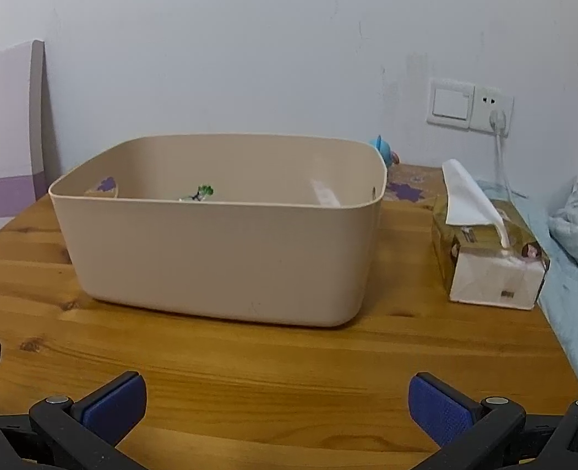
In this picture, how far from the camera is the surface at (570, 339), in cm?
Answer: Depth: 43.9 cm.
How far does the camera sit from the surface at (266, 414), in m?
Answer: Around 0.265 m.
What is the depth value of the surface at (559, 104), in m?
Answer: Roughly 0.677 m.
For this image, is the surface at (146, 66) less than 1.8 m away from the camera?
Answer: Yes.
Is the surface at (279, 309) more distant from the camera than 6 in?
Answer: Yes.
